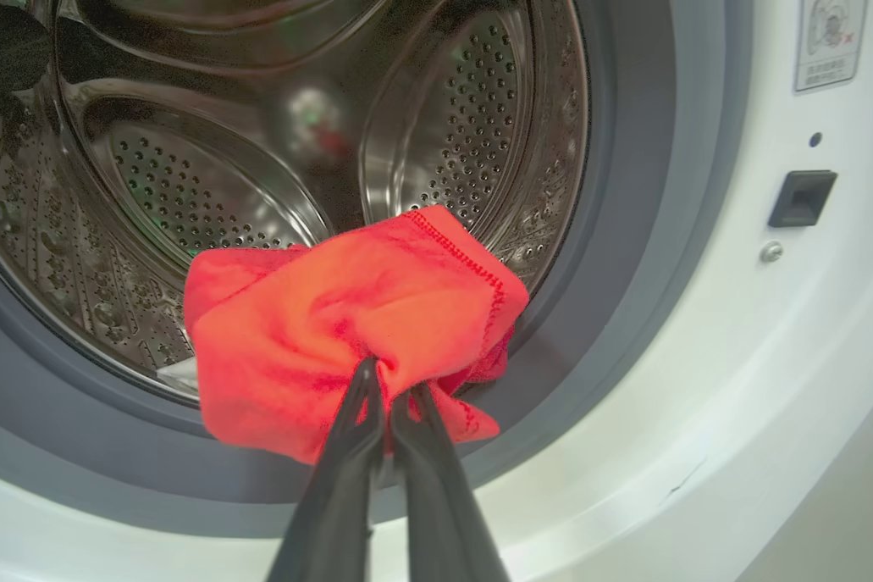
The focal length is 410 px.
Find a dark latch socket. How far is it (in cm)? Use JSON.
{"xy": [802, 196], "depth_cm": 13.5}
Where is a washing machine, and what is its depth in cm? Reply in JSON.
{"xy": [706, 382], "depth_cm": 17.8}
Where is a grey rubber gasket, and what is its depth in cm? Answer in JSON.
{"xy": [621, 279], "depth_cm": 14.8}
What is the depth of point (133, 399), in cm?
22.0
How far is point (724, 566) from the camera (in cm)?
24.7
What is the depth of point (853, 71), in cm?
11.4
